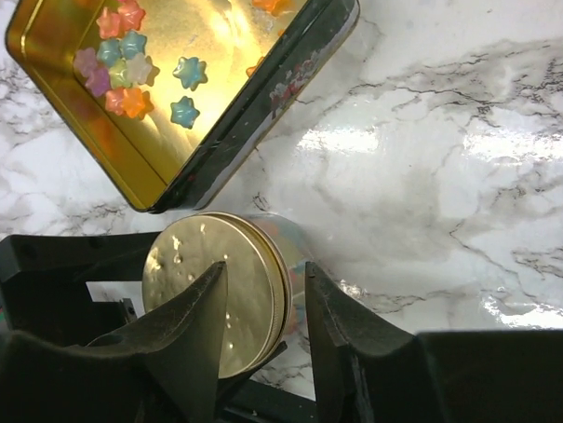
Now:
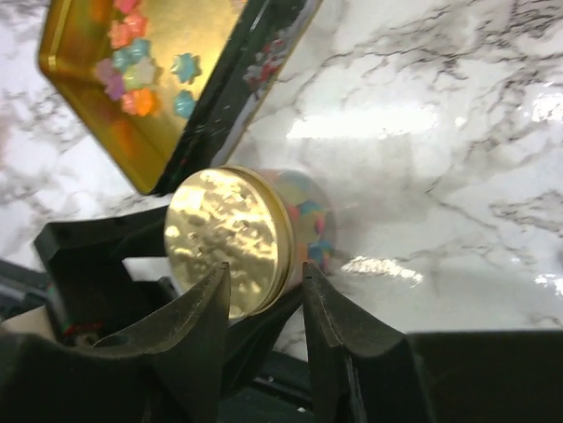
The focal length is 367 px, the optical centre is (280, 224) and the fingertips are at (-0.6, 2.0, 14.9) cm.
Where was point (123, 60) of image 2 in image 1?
[111, 52]
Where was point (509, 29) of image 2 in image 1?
[544, 86]
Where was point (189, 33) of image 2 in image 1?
[196, 35]
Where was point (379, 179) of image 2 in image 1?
[400, 215]
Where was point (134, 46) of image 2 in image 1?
[127, 39]
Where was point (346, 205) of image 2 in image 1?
[362, 238]
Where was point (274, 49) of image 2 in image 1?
[302, 69]
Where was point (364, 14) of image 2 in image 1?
[398, 48]
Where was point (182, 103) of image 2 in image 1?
[182, 111]
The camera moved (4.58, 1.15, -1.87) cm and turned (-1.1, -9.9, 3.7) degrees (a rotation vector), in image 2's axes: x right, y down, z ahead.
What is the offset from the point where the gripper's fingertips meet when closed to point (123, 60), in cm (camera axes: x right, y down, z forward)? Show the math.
Match in image 1: (111, 52)
Lens distortion: small
With the camera's turn undone = (111, 52) rotated by (1.1, 9.9, -3.7) degrees = (172, 63)
Parallax in x = 172 - 123 = 49 px
Pixels from centre = 172 - 280 = -108 px
Depth = (focal length * move right - pixels from centre * move ahead) / parallax = (367 * 4.58 - (-108) * (-1.87)) / 49 = (1680.86 - 201.96) / 49 = 1478.9 / 49 = 30.2 cm
Right of the camera ~ -13.1 cm
Down from the camera ~ -13.7 cm
From the fingertips = (right, down, depth) - fingertips = (-13.1, -13.7, 30.2) - (-0.6, 2.0, 14.9) = (-12.5, -15.7, 15.3) cm
Would closing now pinch that exact spot? no
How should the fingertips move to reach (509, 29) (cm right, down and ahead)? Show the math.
Match in image 1: (544, 86)
Lens distortion: small
With the camera's turn undone = (544, 86) rotated by (1.1, 9.9, -3.7) degrees = (646, 33)
Parallax in x = 646 - 509 = 137 px
Pixels from centre = 646 - 280 = 366 px
Depth = (focal length * move right - pixels from centre * move ahead) / parallax = (367 * 4.58 - 366 * (-1.87)) / 137 = (1680.86 - (-684.42)) / 137 = 2365.28 / 137 = 17.3 cm
Right of the camera ~ 11.0 cm
Down from the camera ~ -9.4 cm
From the fingertips = (right, down, depth) - fingertips = (11.0, -9.4, 17.3) - (-0.6, 2.0, 14.9) = (11.6, -11.4, 2.4) cm
Would closing now pinch that exact spot? no
